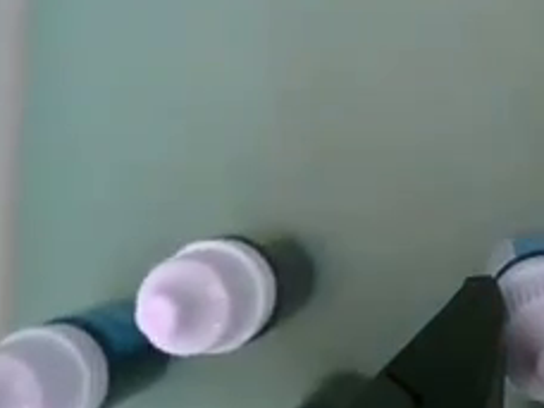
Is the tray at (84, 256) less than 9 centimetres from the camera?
no
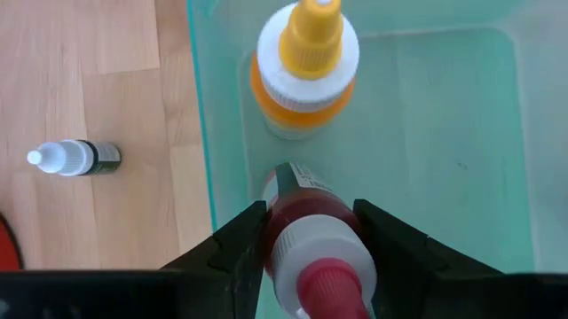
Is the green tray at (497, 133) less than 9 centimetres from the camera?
no
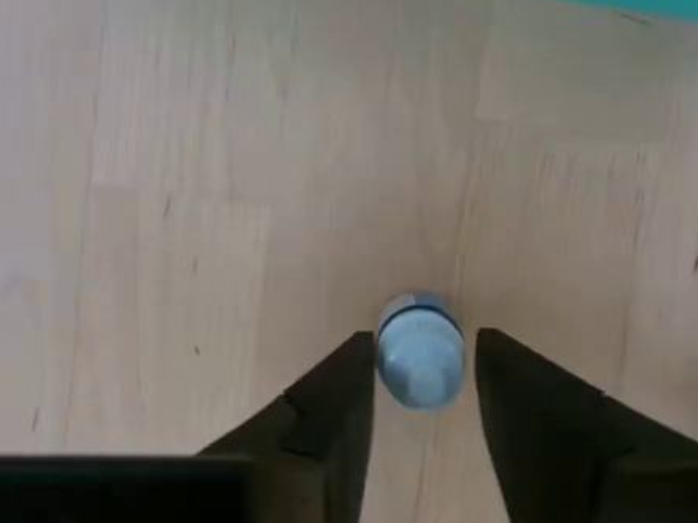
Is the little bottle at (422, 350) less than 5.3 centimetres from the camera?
no
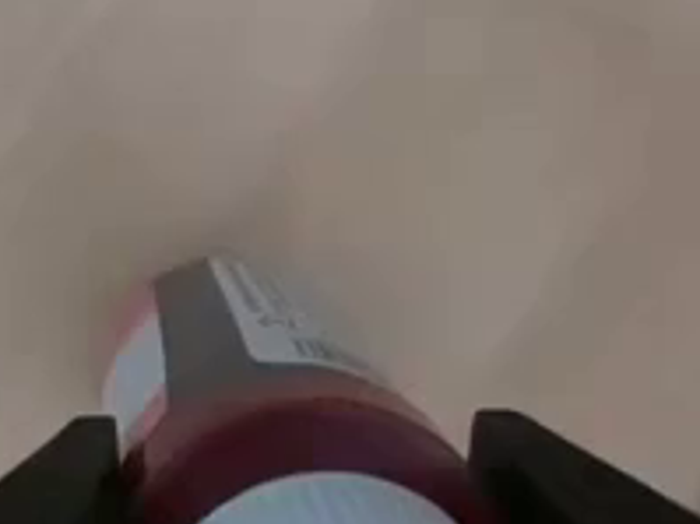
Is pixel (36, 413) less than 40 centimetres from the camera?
yes
